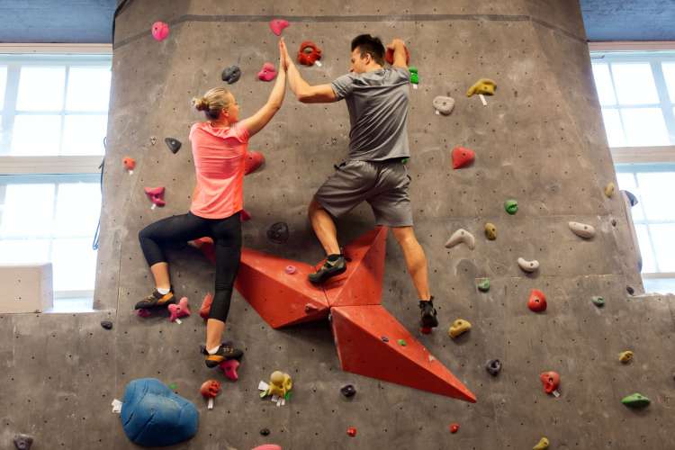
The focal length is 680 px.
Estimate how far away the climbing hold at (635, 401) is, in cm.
324.8
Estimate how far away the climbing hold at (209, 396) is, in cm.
313.3
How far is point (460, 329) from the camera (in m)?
3.307
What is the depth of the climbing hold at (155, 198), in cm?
345.1
